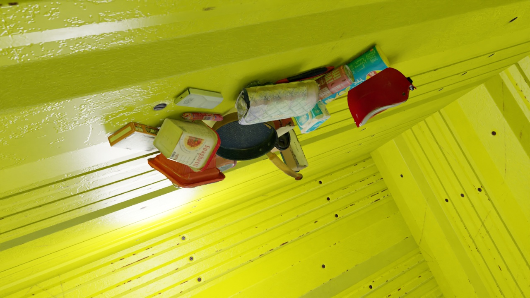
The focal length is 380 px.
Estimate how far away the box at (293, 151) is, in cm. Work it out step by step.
Edges: (285, 134), (300, 170)
Actual size across the line of sight ≈ 15.1 cm
Size in the image = sqrt((300 - 285)^2 + (170 - 134)^2) = 39 px
Depth = focal length * actual size / size in the image = 380 * 15.1 / 39 = 147.1 cm
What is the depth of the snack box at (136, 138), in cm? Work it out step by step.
Edges: (108, 140), (155, 147)
Actual size across the line of sight ≈ 11.6 cm
Size in the image = sqrt((155 - 108)^2 + (147 - 140)^2) = 48 px
Depth = focal length * actual size / size in the image = 380 * 11.6 / 48 = 91.8 cm
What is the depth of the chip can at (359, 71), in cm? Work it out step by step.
Edges: (321, 100), (388, 60)
Actual size across the line of sight ≈ 22.0 cm
Size in the image = sqrt((388 - 321)^2 + (100 - 60)^2) = 78 px
Depth = focal length * actual size / size in the image = 380 * 22.0 / 78 = 107.2 cm
